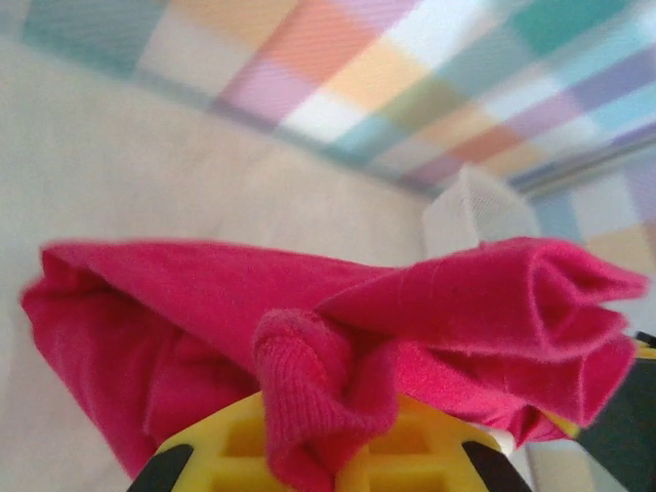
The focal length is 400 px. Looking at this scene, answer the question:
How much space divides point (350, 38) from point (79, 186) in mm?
279

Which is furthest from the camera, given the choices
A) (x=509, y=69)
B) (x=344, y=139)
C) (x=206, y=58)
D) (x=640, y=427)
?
(x=344, y=139)

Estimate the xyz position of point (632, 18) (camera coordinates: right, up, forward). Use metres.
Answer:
(0.313, 0.230, 0.403)

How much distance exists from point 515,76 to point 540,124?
14.5cm

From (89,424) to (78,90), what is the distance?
271 millimetres

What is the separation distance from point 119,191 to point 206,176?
89 mm

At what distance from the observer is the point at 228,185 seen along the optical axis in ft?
1.384

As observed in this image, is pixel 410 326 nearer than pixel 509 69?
Yes

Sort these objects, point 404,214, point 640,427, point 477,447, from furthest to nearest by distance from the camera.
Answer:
point 404,214 → point 640,427 → point 477,447

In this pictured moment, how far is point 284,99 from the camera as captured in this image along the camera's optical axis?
1.523 feet

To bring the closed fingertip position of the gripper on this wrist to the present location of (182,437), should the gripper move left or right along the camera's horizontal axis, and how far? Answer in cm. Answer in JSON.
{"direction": "left", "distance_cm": 2.3}

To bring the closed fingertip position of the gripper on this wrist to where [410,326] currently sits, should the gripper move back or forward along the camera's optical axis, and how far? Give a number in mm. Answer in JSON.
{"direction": "back", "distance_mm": 22}

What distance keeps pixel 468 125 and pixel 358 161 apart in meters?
0.164

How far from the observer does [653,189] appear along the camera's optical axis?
2.116ft

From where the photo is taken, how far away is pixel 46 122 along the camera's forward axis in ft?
1.044

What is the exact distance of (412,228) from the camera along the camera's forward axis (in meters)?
0.646

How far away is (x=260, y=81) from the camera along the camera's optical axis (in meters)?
0.431

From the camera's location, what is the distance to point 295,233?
46.8 cm

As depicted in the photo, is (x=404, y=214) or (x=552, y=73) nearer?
(x=552, y=73)

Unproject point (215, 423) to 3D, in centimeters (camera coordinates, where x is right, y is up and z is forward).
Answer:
(-1.8, -3.0, 6.9)

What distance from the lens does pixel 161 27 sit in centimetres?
35.3

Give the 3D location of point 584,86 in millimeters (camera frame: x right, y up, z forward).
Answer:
(330, 202, 500)

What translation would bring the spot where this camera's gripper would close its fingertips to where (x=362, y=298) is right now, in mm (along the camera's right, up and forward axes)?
(7, 25, -15)

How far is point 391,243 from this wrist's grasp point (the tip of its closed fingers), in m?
0.511

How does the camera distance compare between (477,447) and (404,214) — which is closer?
(477,447)

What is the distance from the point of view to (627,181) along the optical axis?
0.672 m

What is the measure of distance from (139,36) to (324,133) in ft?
0.812
